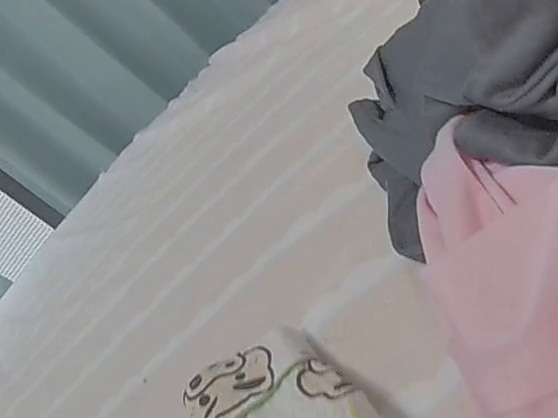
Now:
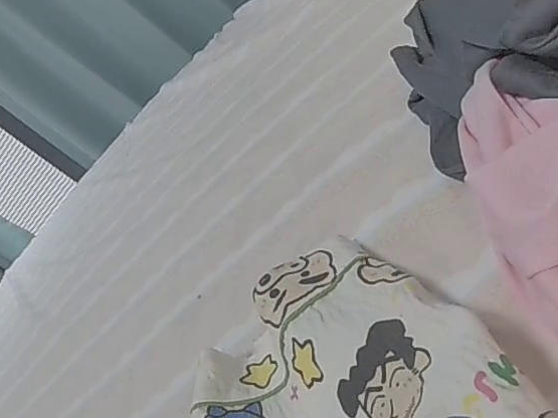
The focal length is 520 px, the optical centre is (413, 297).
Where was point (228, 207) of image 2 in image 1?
[181, 277]
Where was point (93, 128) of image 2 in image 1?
[75, 181]
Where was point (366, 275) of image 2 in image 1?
[306, 385]
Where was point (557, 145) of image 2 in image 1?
[533, 236]
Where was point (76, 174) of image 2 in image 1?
[55, 226]
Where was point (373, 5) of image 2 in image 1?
[340, 52]
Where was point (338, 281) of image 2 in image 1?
[275, 390]
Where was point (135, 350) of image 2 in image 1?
out of view
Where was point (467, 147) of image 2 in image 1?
[426, 225]
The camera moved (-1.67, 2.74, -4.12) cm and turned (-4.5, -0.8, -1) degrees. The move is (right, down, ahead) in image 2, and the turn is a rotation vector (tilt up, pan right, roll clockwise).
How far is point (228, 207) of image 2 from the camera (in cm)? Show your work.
Match in image 1: (181, 277)
Lens distortion: too large to triangulate
Depth by eye ≈ 42.1 cm
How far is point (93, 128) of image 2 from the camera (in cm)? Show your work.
Match in image 1: (75, 181)
Lens distortion: too large to triangulate
Depth by eye ≈ 128.4 cm
